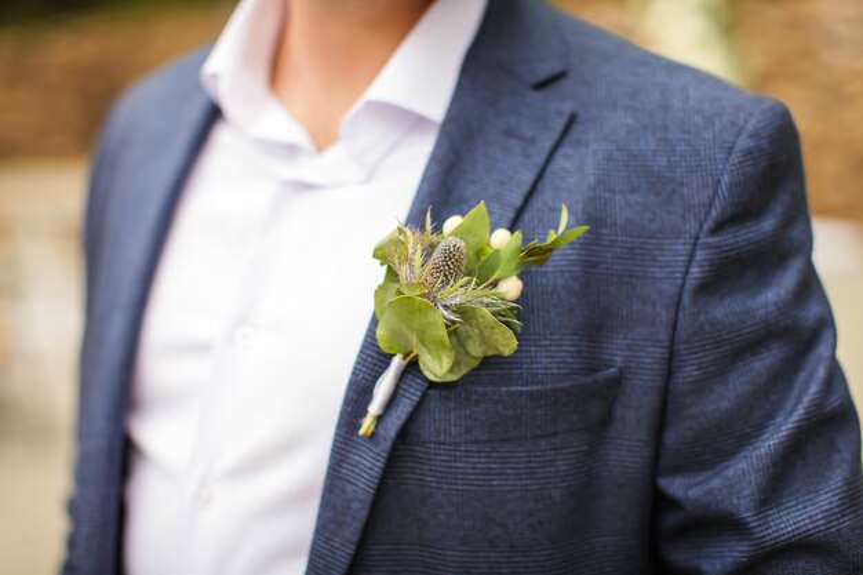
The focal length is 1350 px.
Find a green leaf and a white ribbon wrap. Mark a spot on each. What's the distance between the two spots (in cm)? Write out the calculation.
Green leaf: pixel (417, 334), depth ≈ 57.9 cm
White ribbon wrap: pixel (386, 386), depth ≈ 60.5 cm
Gap in the image plane ≈ 2.8 cm
Depth gap = 60.5 - 57.9 = 2.6 cm
Straight-line distance = sqrt(gap in the image plane^2 + depth gap^2) = sqrt(2.8^2 + 2.6^2) = 3.8 cm
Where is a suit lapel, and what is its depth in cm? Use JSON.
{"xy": [128, 291], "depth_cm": 73.1}
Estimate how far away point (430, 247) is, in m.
0.588
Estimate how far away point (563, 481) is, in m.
0.618
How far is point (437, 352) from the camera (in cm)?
57.7
